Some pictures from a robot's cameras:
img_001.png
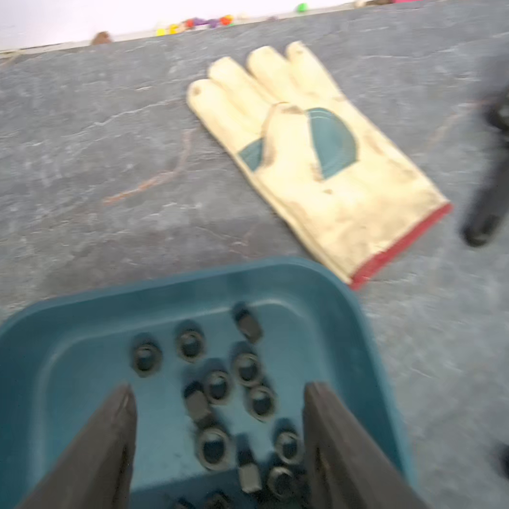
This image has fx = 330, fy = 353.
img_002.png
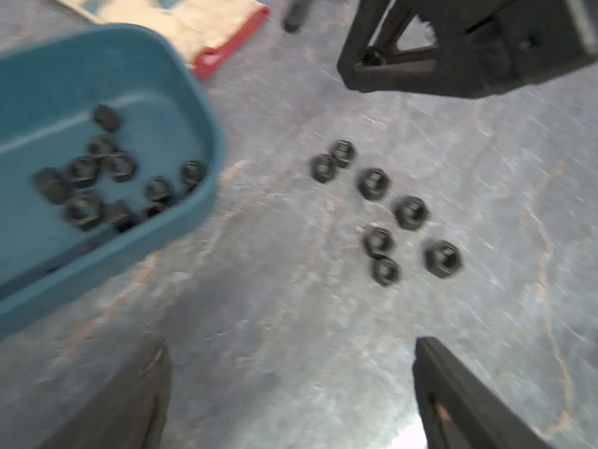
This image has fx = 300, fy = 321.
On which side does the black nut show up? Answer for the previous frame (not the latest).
left
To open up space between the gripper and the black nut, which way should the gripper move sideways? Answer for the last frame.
right
